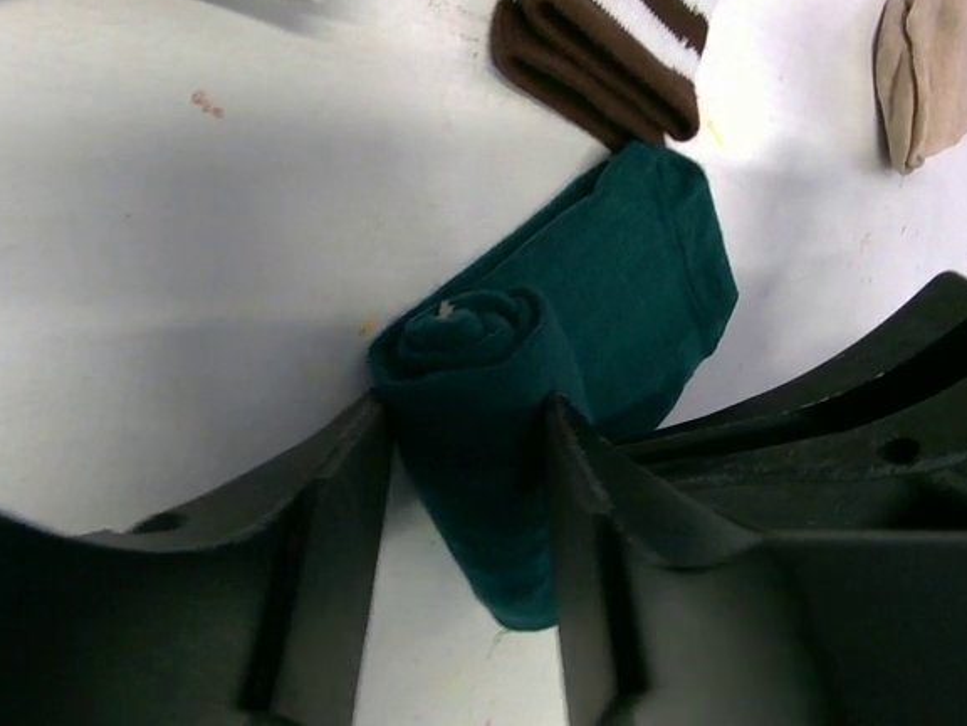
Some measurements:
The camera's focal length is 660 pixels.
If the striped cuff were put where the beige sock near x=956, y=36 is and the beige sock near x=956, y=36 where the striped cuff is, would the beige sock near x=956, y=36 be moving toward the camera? yes
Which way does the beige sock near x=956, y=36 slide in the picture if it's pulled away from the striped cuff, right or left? right
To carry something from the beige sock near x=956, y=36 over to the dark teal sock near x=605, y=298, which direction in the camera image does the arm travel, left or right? left
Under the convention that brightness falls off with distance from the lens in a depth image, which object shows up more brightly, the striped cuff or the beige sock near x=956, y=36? the striped cuff
